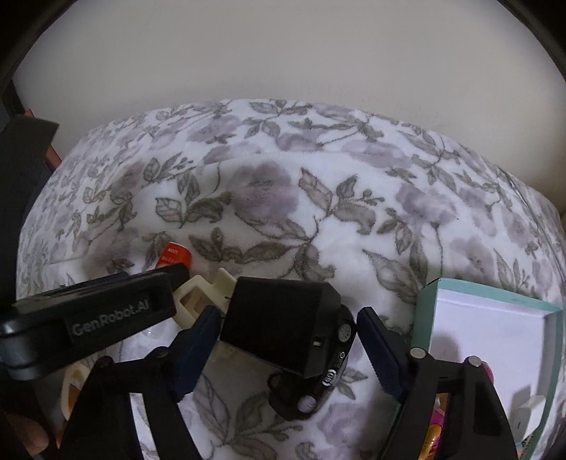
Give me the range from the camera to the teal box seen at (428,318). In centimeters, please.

10.8

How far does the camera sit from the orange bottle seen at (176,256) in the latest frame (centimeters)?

14.7

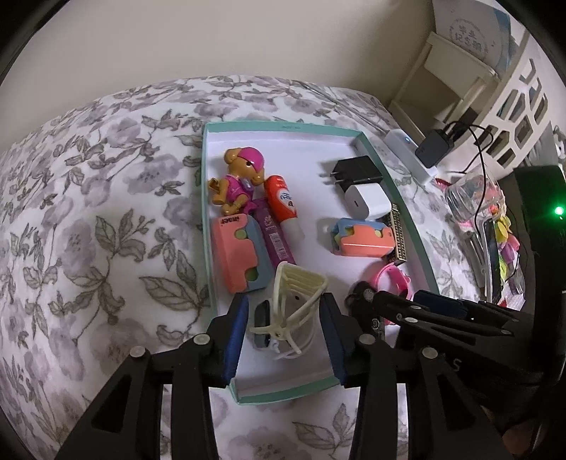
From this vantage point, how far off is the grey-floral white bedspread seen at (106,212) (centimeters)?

18.5

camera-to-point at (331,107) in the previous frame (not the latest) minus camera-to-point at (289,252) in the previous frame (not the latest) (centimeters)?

9.1

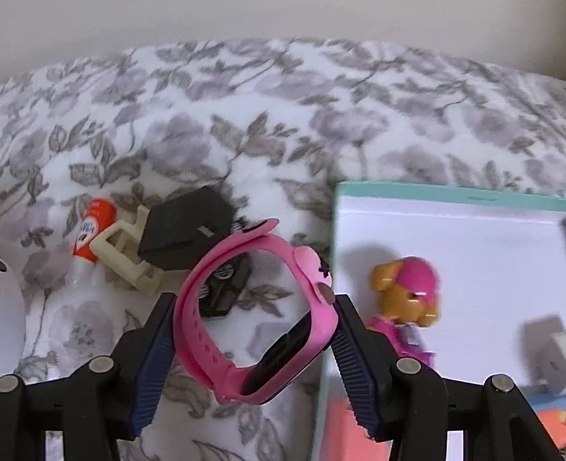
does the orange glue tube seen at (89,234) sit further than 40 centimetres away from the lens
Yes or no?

no

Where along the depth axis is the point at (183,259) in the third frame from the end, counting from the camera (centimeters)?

14.8

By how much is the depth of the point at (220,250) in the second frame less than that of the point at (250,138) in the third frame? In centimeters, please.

10.3

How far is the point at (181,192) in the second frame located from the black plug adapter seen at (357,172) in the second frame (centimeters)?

20.6

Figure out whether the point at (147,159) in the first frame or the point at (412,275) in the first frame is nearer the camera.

point at (412,275) in the first frame

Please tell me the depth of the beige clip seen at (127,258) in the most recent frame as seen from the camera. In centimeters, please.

20.5

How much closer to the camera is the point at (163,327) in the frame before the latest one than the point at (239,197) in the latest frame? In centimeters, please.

9.6

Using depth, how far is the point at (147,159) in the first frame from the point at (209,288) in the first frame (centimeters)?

23.1

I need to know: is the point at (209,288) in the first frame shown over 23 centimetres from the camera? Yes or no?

no

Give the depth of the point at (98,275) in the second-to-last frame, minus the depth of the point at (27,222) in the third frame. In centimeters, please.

-9.3

